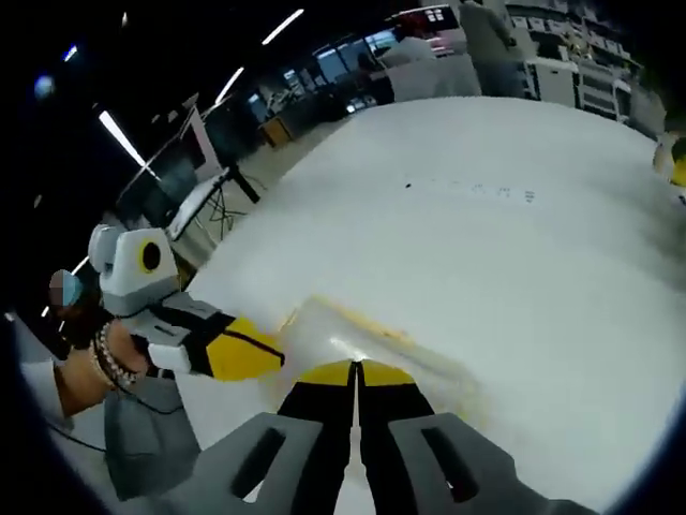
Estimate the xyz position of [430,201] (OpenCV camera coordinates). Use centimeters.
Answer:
(12.5, -9.6, 33.8)

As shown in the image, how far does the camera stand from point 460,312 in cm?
21.6

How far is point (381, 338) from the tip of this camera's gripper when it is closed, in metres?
0.116

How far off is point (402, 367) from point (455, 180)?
308 mm

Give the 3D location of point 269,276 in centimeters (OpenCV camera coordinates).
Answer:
(-15.0, 2.8, 39.5)

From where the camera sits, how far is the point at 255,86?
3768 mm

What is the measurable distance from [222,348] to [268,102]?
18.967 ft

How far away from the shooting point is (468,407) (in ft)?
0.506

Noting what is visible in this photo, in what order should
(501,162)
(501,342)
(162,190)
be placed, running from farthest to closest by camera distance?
1. (162,190)
2. (501,162)
3. (501,342)

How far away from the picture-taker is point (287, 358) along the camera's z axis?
0.269m

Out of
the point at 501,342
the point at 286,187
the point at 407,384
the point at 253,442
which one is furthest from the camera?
the point at 286,187

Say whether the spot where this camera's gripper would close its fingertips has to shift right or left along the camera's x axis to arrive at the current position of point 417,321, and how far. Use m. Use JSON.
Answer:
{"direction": "right", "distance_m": 0.060}

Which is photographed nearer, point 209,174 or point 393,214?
point 393,214

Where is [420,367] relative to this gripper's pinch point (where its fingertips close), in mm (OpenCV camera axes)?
(57, 50, 72)

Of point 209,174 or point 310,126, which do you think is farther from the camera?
point 310,126

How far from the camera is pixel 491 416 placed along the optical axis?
138 mm

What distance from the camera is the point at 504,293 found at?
0.203m

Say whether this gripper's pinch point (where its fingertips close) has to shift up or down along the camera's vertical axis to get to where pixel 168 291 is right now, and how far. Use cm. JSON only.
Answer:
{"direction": "up", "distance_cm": 2.8}

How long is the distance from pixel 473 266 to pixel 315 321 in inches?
8.22

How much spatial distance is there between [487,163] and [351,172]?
0.309 metres

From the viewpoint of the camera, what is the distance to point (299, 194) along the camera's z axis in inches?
21.95

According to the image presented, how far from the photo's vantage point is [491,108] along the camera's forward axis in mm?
477

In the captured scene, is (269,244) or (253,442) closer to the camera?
(253,442)

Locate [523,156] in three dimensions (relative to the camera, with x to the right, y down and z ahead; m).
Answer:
(0.330, -0.202, 0.308)

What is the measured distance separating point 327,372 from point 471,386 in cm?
15.3

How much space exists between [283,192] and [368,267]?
0.435 meters

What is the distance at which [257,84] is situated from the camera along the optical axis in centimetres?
374.1
